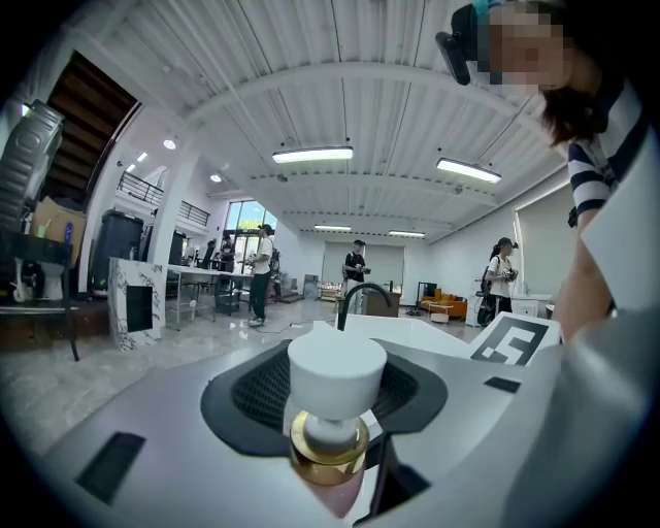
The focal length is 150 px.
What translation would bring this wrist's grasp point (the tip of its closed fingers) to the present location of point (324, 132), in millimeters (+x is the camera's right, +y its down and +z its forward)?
(-40, -1930, 1725)

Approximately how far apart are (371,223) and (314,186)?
2199mm

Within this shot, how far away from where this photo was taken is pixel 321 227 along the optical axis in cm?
491.9

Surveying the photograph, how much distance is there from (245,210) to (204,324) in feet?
14.389

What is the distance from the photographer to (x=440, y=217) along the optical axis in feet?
12.503

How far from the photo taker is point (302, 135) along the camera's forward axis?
1.912 meters

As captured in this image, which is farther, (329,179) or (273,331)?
(329,179)

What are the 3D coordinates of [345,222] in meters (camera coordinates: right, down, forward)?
(0.598, -1.289, 4.701)

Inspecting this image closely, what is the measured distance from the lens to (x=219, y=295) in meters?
2.585

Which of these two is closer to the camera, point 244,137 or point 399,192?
point 244,137

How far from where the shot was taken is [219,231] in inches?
204.87

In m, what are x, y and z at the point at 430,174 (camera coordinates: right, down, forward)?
(1.913, -1.644, 2.328)

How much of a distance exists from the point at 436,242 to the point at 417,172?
3.858 metres

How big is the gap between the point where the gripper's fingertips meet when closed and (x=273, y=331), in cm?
243.3

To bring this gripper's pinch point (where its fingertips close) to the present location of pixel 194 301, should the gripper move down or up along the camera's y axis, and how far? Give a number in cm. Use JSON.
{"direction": "down", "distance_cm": 50.5}

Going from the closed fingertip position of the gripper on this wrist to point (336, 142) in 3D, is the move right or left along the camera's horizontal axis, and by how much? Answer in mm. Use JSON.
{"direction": "right", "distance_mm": 145}

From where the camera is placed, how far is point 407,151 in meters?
1.937

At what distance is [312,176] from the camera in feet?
9.318

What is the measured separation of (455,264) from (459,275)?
0.412 meters

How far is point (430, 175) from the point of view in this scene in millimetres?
2352

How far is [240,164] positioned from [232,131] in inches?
33.50

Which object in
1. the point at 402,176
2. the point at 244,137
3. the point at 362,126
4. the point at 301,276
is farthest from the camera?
the point at 301,276

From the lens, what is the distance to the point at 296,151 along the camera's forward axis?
1.871 metres

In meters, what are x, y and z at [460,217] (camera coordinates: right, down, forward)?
(3.816, -1.337, 3.545)

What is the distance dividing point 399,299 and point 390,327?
93.2 cm

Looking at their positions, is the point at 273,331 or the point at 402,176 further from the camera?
the point at 402,176

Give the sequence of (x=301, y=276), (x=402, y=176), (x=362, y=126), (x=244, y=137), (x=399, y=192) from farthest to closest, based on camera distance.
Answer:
1. (x=301, y=276)
2. (x=399, y=192)
3. (x=402, y=176)
4. (x=244, y=137)
5. (x=362, y=126)
